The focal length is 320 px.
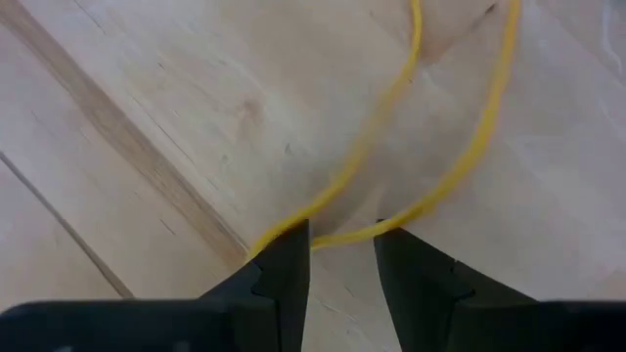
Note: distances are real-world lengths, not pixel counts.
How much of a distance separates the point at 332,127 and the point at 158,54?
0.064 m

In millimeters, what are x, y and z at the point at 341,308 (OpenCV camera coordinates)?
(9, 43, 106)

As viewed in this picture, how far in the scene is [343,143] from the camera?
0.105 meters

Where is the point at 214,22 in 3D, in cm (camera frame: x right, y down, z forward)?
(-3.4, -5.3, 10.6)

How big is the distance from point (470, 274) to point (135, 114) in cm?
11.2

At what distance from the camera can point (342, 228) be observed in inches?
4.14

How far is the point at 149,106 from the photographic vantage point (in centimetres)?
10.8

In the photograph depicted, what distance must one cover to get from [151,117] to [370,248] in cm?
8.6

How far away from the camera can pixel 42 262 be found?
11.0 cm

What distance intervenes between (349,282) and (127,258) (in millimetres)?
77

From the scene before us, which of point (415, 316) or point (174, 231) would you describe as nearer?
point (415, 316)

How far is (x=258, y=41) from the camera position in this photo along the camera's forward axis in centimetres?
10.6

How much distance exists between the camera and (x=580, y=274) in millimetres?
102

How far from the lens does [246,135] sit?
4.18 inches

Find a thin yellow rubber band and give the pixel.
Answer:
(415,43)

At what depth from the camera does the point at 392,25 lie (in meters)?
0.103
